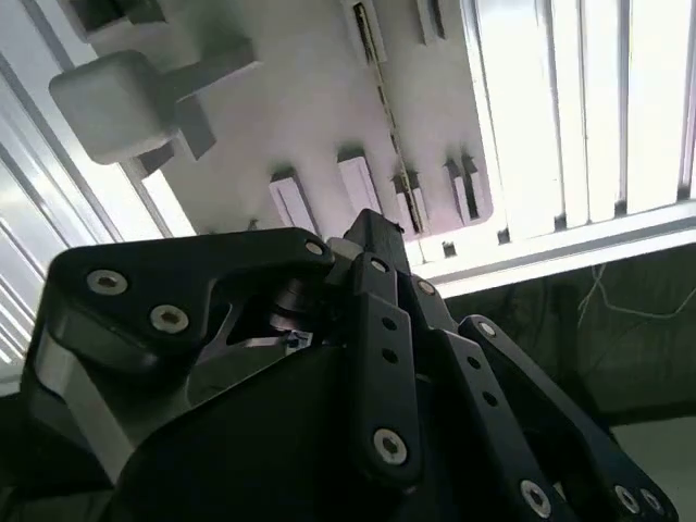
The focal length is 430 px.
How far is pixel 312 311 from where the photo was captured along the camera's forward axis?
114mm

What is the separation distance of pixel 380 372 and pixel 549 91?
248mm

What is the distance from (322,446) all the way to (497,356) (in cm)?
6.3

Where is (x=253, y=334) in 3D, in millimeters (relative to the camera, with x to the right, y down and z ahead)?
(-23, 19, 108)

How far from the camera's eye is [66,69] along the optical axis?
265 mm

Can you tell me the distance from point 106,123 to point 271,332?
8.7cm

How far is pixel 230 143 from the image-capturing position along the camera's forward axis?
0.277 meters

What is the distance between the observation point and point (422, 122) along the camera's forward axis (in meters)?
0.266

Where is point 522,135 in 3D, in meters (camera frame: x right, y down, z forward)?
(0.113, -0.078, 0.275)

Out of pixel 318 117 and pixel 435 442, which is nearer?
pixel 435 442

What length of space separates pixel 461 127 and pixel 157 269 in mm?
230

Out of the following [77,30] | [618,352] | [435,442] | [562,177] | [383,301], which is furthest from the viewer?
[618,352]

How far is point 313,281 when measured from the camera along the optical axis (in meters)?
0.112

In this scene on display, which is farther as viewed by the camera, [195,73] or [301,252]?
[195,73]

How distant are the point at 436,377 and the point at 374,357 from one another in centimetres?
2.1

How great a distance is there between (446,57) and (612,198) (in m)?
0.154

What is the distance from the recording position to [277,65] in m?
0.252

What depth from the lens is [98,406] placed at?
6.8 centimetres

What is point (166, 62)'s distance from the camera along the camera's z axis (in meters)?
0.254

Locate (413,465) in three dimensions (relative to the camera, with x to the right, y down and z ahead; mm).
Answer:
(10, 31, 64)

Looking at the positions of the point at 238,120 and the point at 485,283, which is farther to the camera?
the point at 485,283

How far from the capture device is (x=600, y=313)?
1342 millimetres

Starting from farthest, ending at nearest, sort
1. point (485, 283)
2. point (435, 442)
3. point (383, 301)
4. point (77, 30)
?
point (485, 283)
point (77, 30)
point (383, 301)
point (435, 442)
